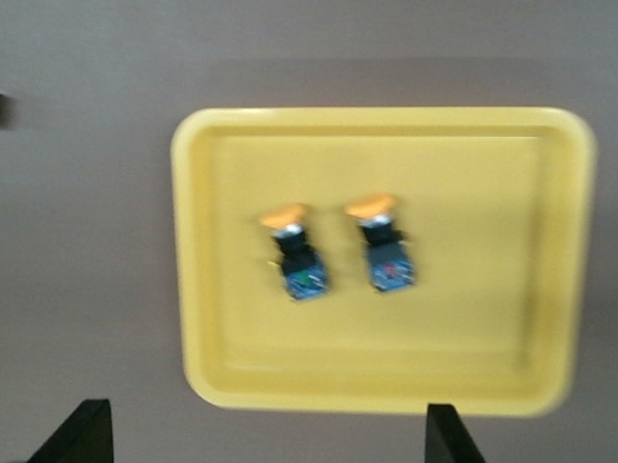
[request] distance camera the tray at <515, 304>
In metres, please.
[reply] 0.472
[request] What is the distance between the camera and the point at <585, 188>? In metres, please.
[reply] 0.418
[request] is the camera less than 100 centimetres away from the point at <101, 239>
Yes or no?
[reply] Yes.
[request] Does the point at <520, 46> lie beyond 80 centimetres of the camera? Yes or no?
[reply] No.
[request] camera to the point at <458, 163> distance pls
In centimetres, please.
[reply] 44.7
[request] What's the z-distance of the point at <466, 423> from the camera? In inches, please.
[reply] 19.8
